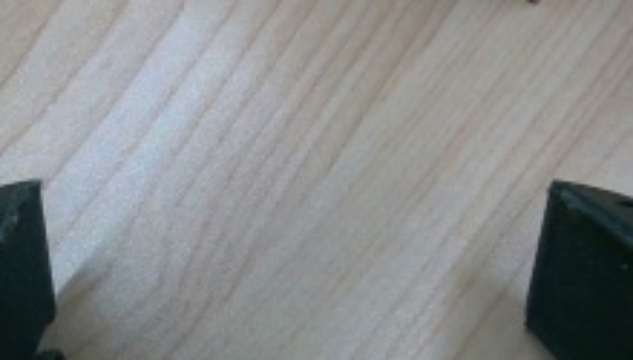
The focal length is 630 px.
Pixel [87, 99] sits 116 millimeters from the camera.
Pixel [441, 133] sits 120 millimeters from the camera.
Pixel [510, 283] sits 106 millimeters from the camera.
